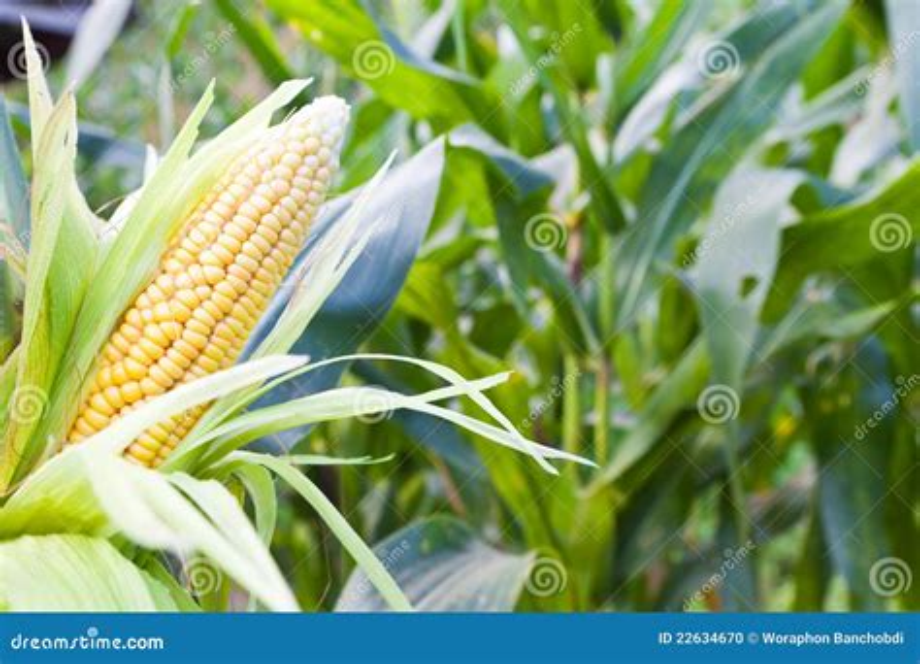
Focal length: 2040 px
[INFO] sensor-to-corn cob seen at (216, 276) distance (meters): 0.77
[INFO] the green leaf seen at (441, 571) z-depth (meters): 1.05
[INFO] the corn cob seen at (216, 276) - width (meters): 0.04
